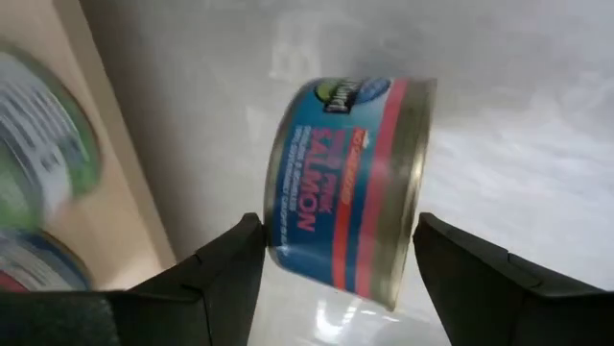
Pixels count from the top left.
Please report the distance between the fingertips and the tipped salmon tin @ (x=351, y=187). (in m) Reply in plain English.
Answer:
The tipped salmon tin @ (x=351, y=187) is located 0.028 m from the end effector's fingertips.
